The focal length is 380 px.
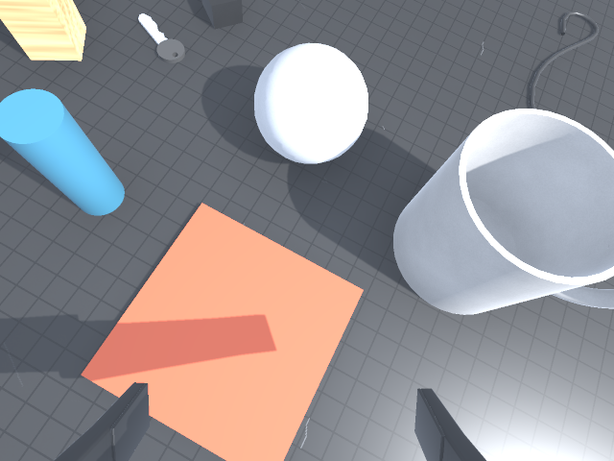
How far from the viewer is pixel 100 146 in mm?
238

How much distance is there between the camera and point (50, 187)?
226 mm

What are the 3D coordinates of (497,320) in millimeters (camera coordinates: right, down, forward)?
(113, 53, 229)

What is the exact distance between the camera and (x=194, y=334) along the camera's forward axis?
0.666ft

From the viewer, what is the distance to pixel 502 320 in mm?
229

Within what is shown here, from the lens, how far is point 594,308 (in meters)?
0.24

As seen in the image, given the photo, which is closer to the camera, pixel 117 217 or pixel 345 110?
pixel 345 110

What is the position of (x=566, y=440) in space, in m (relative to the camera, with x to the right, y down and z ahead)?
(0.142, 0.115, 0.210)

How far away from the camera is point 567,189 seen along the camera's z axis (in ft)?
0.65

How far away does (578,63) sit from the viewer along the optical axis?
31.0 centimetres

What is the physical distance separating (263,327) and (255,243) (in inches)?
1.90

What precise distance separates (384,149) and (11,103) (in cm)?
20.3

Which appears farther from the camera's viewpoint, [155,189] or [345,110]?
[155,189]

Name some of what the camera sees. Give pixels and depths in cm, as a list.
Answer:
- key (164,43): 26.7 cm
- tile (228,338): 20.4 cm
- block (45,28): 23.2 cm
- ball (311,103): 19.4 cm
- cylinder (59,150): 16.4 cm
- mug (524,206): 22.8 cm

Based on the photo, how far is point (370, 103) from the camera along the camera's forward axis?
0.27 metres

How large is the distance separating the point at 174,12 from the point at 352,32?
133 mm

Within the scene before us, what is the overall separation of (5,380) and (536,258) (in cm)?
28.9

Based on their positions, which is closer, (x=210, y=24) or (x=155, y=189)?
(x=155, y=189)
